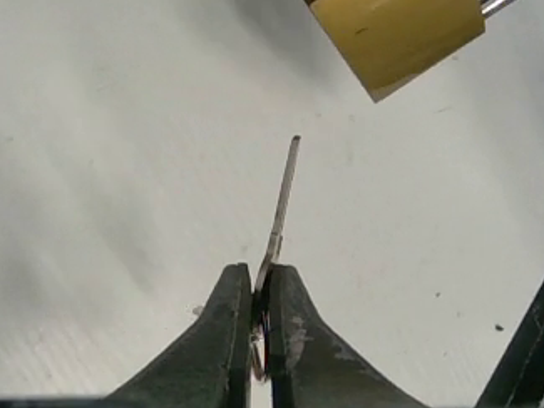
Would point <30, 380> be farther from the viewpoint than point <191, 203>?
=> nope
Which has the larger distance to the camera, point <128, 280> or point <283, 346>?
=> point <128, 280>
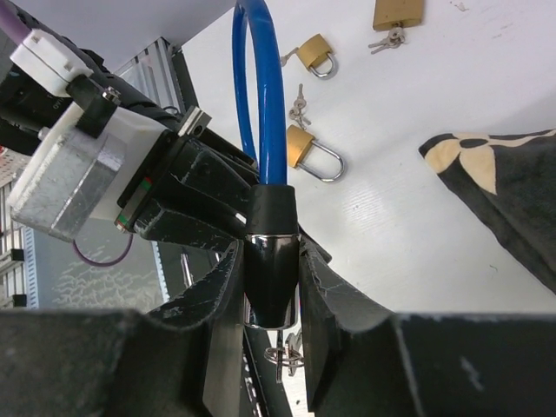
Would point <266, 174> be farther from the viewpoint than point <145, 25>?
=> nope
Which has the larger distance to the camera, point <532, 76> or point <274, 107>?
=> point <532, 76>
